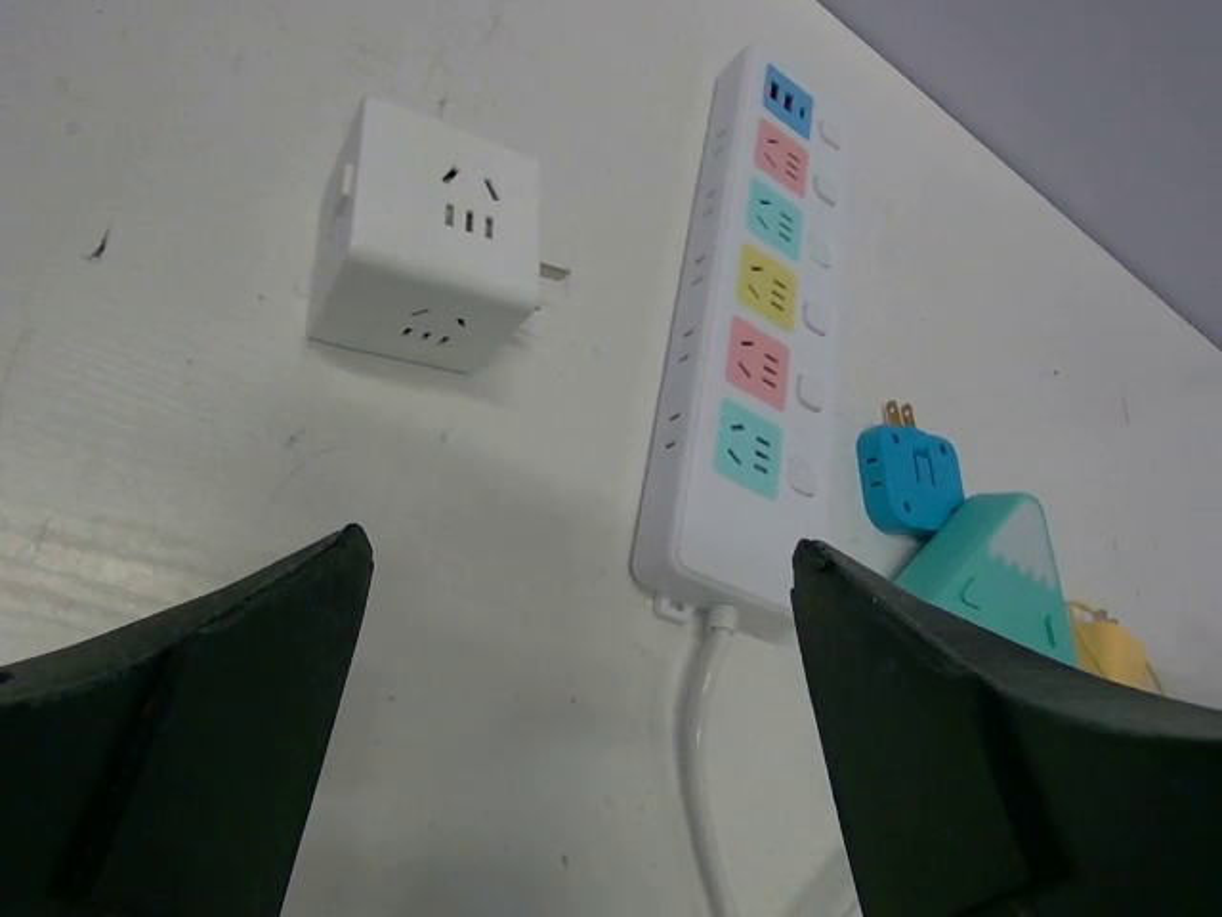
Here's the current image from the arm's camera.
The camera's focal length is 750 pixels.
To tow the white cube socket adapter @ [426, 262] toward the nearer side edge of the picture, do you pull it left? yes
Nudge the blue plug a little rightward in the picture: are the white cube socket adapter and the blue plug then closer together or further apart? further apart
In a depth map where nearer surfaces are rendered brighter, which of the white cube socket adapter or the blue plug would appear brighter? the white cube socket adapter
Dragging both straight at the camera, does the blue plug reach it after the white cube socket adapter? yes
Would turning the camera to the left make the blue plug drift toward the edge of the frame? yes
